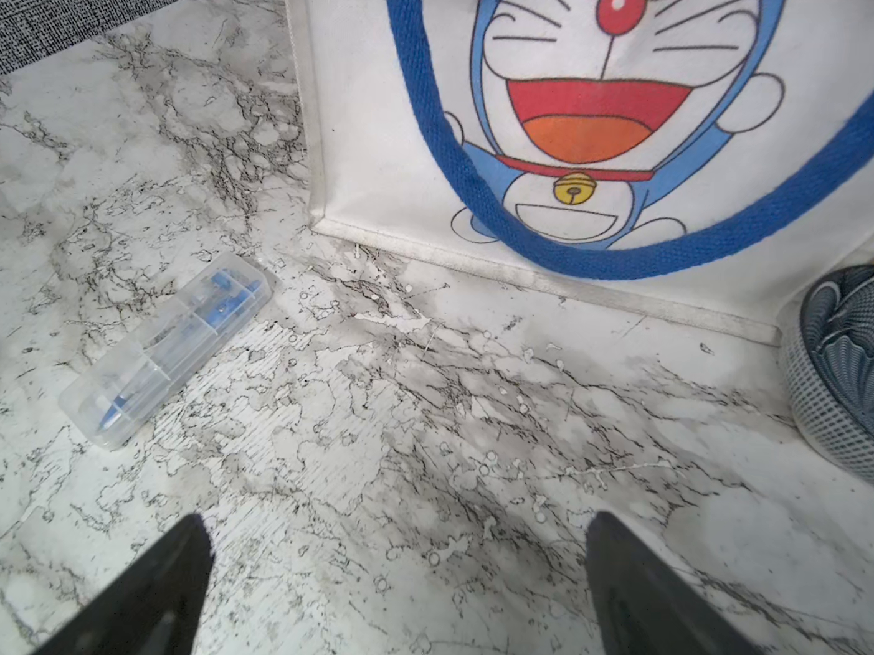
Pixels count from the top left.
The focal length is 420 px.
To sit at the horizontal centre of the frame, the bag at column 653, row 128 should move left.
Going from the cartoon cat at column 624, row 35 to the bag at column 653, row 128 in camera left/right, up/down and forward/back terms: 0.025 metres to the right, 0.025 metres down and 0.022 metres forward.
